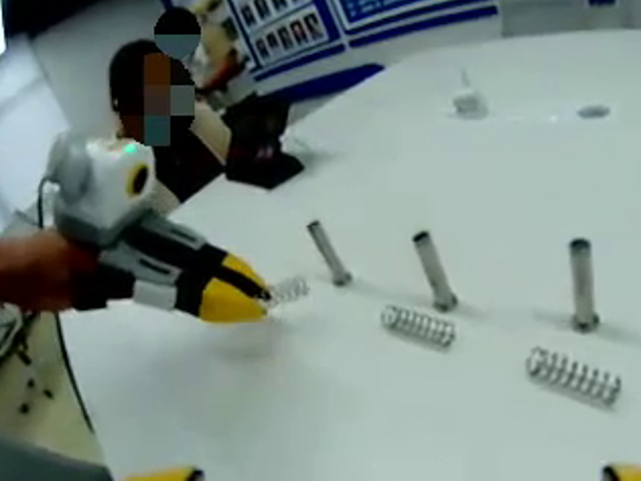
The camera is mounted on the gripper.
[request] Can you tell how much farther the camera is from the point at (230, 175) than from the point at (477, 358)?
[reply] 56.7 centimeters
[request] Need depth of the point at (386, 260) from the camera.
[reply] 35.1 centimeters
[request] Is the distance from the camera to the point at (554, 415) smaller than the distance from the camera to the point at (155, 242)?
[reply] yes
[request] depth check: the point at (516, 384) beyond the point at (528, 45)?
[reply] no
